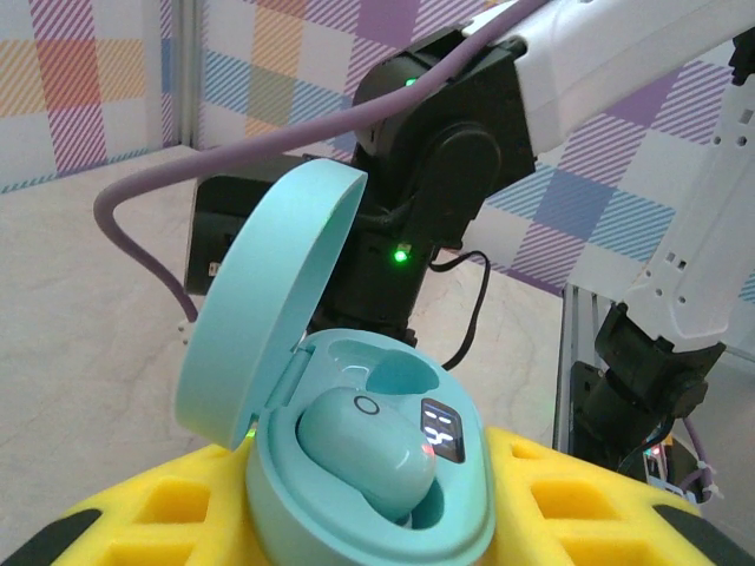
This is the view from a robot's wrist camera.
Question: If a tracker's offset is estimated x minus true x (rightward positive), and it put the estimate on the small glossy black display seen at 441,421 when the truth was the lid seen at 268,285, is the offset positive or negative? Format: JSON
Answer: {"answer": "positive"}

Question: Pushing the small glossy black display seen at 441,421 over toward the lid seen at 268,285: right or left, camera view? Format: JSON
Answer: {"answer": "left"}

